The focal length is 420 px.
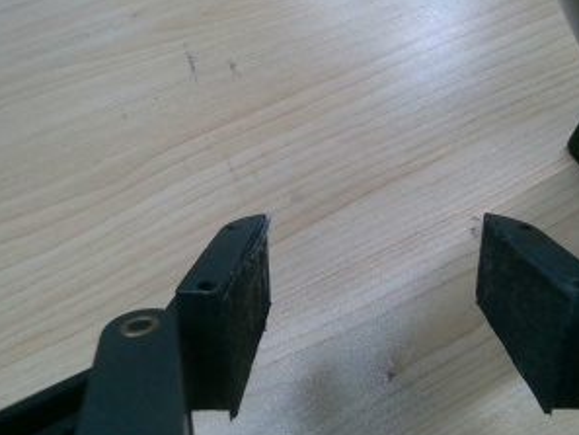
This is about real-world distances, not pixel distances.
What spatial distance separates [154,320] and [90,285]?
0.398 ft

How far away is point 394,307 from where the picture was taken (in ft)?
0.479

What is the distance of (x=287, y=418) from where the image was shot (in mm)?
134

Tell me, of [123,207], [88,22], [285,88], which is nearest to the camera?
[123,207]

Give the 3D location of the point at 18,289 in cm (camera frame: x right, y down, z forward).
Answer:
(-11.0, 3.0, 18.4)

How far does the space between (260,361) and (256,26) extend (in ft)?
0.655

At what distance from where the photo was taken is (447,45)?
0.711ft

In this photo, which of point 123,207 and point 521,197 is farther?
point 123,207

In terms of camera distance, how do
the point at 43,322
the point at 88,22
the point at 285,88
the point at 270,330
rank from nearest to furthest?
the point at 270,330 → the point at 43,322 → the point at 285,88 → the point at 88,22

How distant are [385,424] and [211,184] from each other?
0.122 metres

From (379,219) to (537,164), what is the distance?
70 millimetres

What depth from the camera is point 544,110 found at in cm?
18.0

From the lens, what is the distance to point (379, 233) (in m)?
0.164

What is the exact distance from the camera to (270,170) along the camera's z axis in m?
0.193

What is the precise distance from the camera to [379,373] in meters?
0.135

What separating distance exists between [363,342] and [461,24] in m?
0.183

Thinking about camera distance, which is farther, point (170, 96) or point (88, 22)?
point (88, 22)

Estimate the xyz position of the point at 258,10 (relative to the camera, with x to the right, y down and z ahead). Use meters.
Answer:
(-0.019, -0.129, 0.268)

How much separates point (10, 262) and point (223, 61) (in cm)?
14.5

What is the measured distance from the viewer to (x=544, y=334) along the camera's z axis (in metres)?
0.071

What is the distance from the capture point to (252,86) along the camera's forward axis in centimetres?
22.8

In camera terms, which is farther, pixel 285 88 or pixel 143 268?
pixel 285 88

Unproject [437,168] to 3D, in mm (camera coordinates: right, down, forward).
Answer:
(63, -21, 174)
